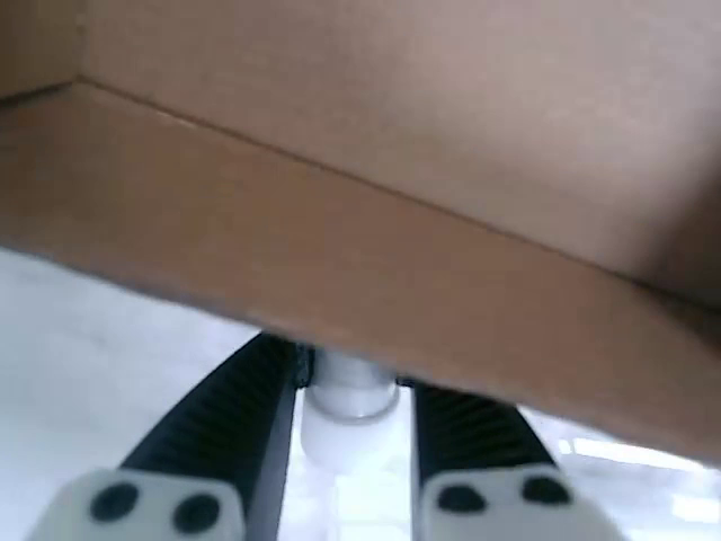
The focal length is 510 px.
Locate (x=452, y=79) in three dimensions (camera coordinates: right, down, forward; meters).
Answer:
(0.015, -0.034, 0.091)

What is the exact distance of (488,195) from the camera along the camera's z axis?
102 mm

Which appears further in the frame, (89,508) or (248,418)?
(248,418)

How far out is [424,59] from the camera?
90 mm

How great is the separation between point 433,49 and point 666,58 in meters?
0.040

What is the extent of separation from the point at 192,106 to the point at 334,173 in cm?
2.9

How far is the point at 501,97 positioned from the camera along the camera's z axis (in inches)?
3.61

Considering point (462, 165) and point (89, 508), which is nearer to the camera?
point (89, 508)

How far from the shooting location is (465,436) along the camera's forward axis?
92mm

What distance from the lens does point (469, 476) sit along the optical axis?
0.079m

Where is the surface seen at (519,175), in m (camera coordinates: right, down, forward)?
(0.029, -0.019, 0.099)

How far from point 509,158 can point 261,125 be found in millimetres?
48

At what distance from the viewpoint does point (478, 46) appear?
0.088 m

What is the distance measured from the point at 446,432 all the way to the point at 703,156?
7.1 centimetres

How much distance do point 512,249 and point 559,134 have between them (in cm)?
2.4

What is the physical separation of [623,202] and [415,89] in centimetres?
4.7

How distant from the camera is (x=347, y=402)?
0.397 feet

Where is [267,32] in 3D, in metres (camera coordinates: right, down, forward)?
(-0.018, -0.042, 0.089)

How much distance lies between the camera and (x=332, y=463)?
0.417ft

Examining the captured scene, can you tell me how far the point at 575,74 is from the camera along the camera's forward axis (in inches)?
3.53
